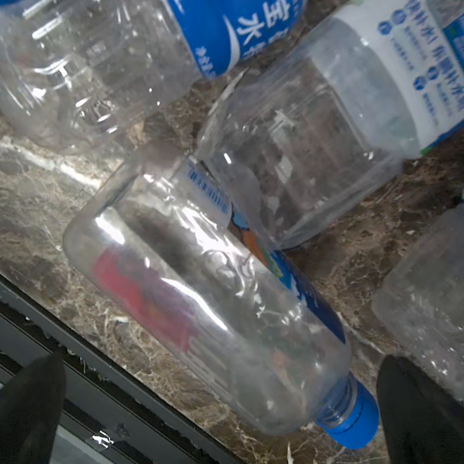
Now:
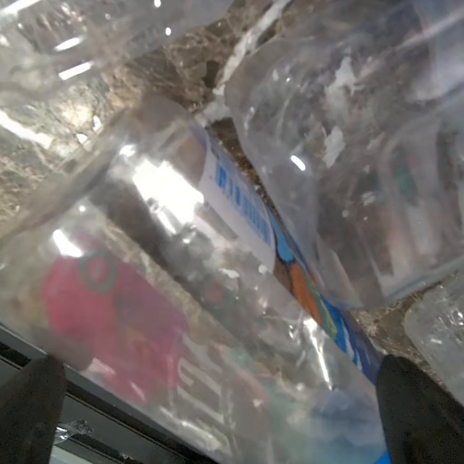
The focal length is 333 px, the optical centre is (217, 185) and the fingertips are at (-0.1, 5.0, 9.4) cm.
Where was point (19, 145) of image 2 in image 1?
[81, 188]
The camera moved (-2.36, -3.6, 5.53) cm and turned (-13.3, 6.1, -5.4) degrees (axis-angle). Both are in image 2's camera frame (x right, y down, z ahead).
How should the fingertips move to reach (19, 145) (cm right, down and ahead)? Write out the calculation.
Match in image 1: (81, 188)
Lens distortion: small
Corrected for the turn = (81, 188) rotated by (13.3, -6.1, 5.4) degrees = (37, 92)
Shift in y = 92 − 145 = -53 px
Pixels from centre = 92 − 185 = -93 px
Depth = (focal length × move down − pixels from centre × move ahead) ÷ shift = (333 × (-3.6) − (-93) × 5.53) ÷ (-53) = (-1198.8 − (-514.29)) ÷ (-53) = -684.51 ÷ (-53) = 12.9 cm
Right of the camera = (x − centre x) × depth ÷ focal length = (19 − 217) × 12.9 ÷ 333 = -7.7 cm
Down from the camera = (y − centre y) × depth ÷ focal length = (145 − 185) × 12.9 ÷ 333 = -1.5 cm
From the fingertips = (right, down, depth) − fingertips = (-7.7, -1.5, 12.9) − (-0.1, 5.0, 9.4) = (-7.6, -6.5, 3.5) cm
Between the fingers? no
